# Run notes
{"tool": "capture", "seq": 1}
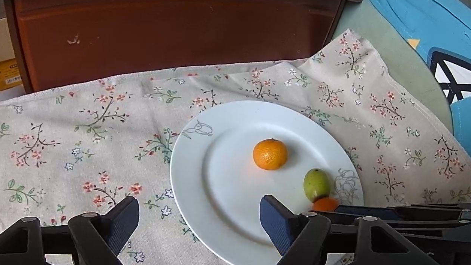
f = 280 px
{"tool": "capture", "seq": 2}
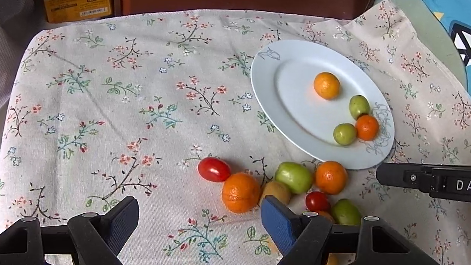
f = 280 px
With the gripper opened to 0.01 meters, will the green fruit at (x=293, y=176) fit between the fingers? No
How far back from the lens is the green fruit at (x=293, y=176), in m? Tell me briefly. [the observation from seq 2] Around 0.232 meters.
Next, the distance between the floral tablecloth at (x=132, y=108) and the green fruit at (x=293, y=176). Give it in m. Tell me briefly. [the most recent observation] Straight line: 0.168 meters.
